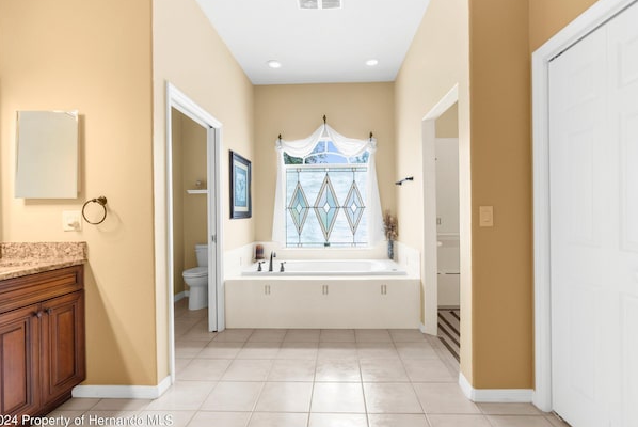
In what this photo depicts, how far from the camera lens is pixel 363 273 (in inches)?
145

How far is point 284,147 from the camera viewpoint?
4886 millimetres

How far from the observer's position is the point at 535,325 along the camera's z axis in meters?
2.18

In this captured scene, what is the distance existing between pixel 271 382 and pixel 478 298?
147cm

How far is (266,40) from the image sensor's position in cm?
364

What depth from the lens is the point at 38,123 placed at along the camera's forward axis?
229 cm

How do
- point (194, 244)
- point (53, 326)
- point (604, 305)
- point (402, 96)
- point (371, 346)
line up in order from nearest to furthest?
point (604, 305), point (53, 326), point (371, 346), point (402, 96), point (194, 244)

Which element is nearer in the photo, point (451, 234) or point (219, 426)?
point (219, 426)

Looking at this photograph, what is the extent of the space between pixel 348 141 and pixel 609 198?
343 cm

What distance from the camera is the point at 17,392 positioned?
1.87m

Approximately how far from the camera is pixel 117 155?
2.31 metres

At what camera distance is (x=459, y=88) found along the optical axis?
242cm

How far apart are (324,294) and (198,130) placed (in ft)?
10.2

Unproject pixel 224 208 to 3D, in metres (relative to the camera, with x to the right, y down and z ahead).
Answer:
(-0.95, -0.05, 3.68)

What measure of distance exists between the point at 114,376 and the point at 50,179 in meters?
1.29

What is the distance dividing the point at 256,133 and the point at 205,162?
0.90 metres

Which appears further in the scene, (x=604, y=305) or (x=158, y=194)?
(x=158, y=194)

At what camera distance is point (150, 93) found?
230 cm

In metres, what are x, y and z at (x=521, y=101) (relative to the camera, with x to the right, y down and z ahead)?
(1.23, -0.68, 2.21)

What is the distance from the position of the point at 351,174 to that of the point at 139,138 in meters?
3.12

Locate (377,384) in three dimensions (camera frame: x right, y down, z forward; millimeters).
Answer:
(391, 1150, 2461)

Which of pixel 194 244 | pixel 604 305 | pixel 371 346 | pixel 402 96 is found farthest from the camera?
pixel 194 244

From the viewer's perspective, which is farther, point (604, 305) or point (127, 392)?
point (127, 392)
